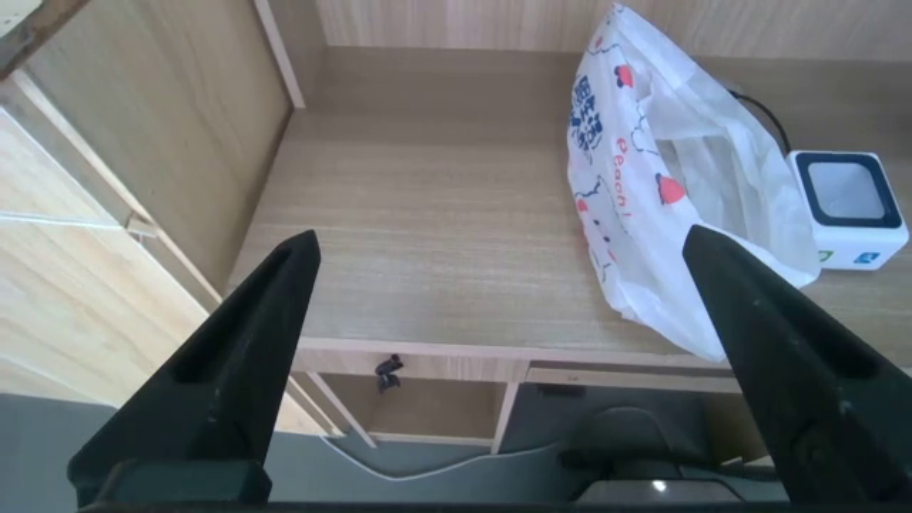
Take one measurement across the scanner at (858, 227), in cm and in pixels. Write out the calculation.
Physical span ≈ 11.5 cm
Opposite edges: (836, 151), (871, 270)
Apparent span = √((871 - 836)² + (270 - 151)²) = 124 px
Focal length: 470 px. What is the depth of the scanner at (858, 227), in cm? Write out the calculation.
Depth = focal length × physical span / apparent span = 470 × 11.5 / 124 = 43.6 cm
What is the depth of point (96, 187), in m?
0.323
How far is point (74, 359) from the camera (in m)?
0.650
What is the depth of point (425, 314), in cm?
41.6
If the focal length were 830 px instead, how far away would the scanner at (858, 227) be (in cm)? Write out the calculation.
Depth = focal length × physical span / apparent span = 830 × 11.5 / 124 = 77.0 cm
